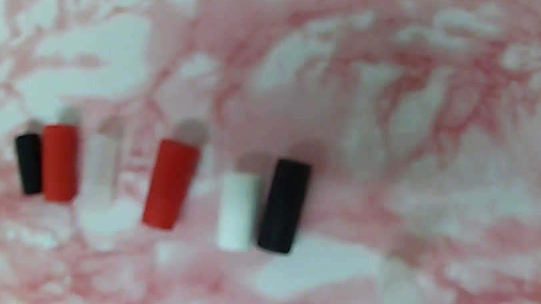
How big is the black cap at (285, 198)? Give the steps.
True size ≈ 3.7 cm
Endpoints: (272, 251), (296, 161)
Size in pixels = √((296 - 272)² + (251 - 161)²) = 93 px
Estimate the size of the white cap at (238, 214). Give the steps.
True size ≈ 3.2 cm
Endpoints: (234, 251), (243, 172)
Size in pixels = √((243 - 234)² + (251 - 172)²) = 80 px
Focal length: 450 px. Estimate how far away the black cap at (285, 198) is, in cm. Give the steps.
Distance from the camera = focal length × true size / size in pixels = 450 × 3.7 / 93 = 17.9 cm
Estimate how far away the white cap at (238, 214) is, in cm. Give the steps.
Distance from the camera = focal length × true size / size in pixels = 450 × 3.2 / 80 = 18.0 cm
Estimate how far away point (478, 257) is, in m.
0.17
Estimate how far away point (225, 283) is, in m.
0.19
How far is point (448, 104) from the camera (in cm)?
17.8
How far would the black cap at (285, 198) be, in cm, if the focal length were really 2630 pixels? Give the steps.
Distance from the camera = focal length × true size / size in pixels = 2630 × 3.7 / 93 = 104.6 cm
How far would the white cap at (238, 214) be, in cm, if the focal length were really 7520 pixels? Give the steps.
Distance from the camera = focal length × true size / size in pixels = 7520 × 3.2 / 80 = 300.8 cm
